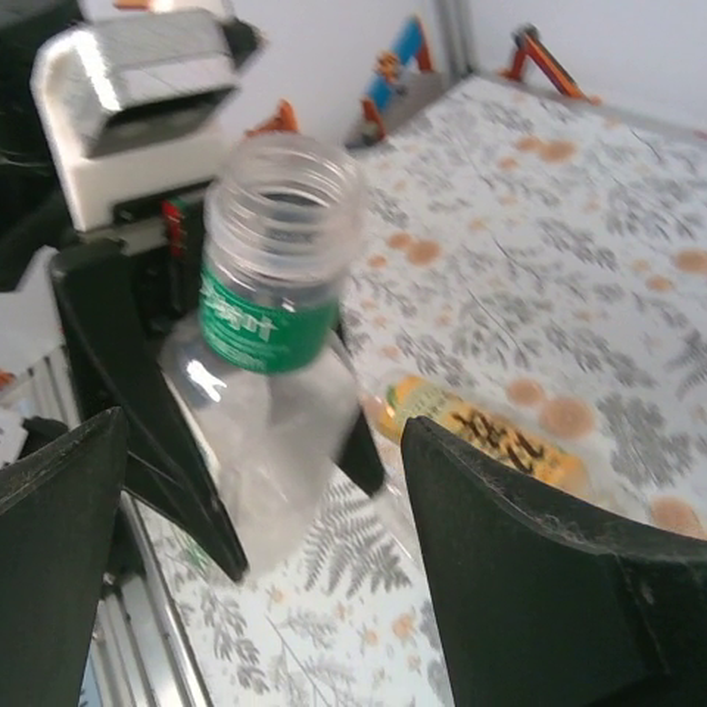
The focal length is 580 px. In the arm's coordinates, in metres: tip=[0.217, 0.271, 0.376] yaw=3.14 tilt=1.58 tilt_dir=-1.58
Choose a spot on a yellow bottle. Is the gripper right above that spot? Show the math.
Yellow bottle: pixel (488, 435)
Going straight down, the gripper lands at: (470, 695)
Error right in the image ~ 0.057 m
Error up in the image ~ 0.161 m
Image right, in the arm's axes = (cos(yaw), sin(yaw)) = (cos(3.14), sin(3.14)) = (-1.000, 0.002)
Image up, in the arm's axes = (-sin(yaw), cos(yaw)) = (-0.002, -1.000)
Move = error right * image right + error up * image up = 0.057 * (-1.000, 0.002) + 0.161 * (-0.002, -1.000) = (-0.057, -0.161) m
New position = tip + move = (0.217, 0.271) + (-0.057, -0.161) = (0.160, 0.110) m
Distance to move = sqrt((-0.057)**2 + (-0.161)**2) = 0.171 m
Lined up (within 0.02 m)? 0.171 >= 0.02, so no
